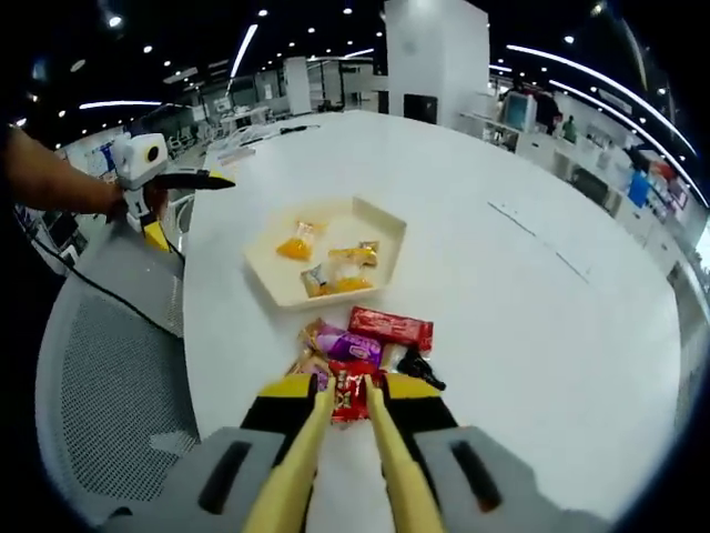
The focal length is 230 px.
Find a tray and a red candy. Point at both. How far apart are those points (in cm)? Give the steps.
Tray: pixel (353, 221), depth: about 36.3 cm
Red candy: pixel (388, 328), depth: about 21.8 cm
Difference across the image: about 13.8 cm
Depth difference = 36.3 - 21.8 = 14.5 cm
Straight-line distance = sqrt(difference across the image^2 + depth difference^2) = sqrt(13.8^2 + 14.5^2) = 20.0 cm
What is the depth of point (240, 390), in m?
0.19
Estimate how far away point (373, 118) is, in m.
1.17
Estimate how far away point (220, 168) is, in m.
0.70
